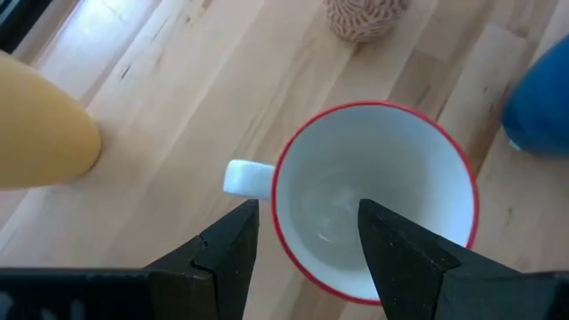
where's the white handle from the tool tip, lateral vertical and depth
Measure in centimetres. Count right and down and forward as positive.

[-2.8, -0.1, 2.7]

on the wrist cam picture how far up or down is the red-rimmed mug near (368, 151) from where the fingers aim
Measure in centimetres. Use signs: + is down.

-1.0

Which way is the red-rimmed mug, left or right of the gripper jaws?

right

